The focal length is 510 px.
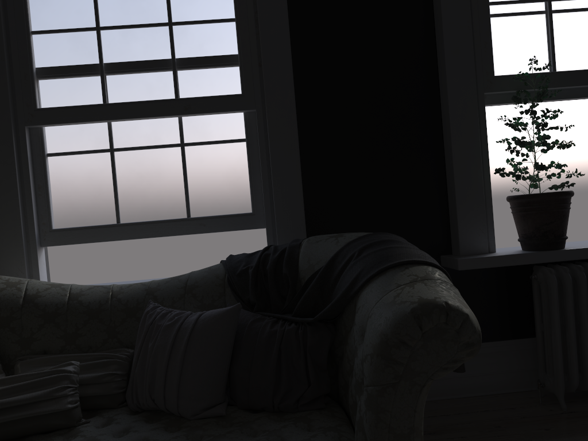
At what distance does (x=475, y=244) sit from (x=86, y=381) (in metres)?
2.29

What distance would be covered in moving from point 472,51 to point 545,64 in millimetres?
418

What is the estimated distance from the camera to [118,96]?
10.0 ft

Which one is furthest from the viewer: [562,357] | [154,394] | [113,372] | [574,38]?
[574,38]

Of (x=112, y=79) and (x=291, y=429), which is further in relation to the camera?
(x=112, y=79)

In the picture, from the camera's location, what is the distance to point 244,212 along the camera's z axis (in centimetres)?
316

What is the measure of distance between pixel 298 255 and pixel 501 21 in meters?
2.03

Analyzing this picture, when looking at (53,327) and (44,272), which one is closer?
(53,327)

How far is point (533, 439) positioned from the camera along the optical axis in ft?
8.54

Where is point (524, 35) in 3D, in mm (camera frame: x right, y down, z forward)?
(1437, -1217, 3172)

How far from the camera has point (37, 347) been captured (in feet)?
7.97

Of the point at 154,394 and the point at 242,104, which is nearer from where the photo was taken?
the point at 154,394

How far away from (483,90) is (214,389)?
237 cm

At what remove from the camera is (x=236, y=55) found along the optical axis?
3082 millimetres

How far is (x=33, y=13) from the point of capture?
9.89 feet

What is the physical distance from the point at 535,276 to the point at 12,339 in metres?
2.84

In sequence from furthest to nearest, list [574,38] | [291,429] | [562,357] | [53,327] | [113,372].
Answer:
[574,38] → [562,357] → [53,327] → [113,372] → [291,429]

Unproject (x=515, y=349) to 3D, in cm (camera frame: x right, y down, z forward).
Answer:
(142, 76, 328)

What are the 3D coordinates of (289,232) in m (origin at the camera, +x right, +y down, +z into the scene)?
(-0.03, 0.01, 3.07)

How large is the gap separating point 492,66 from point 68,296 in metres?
2.78

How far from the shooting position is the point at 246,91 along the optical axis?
3.06 m

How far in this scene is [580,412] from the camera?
9.44 ft

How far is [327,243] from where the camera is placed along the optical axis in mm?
2367
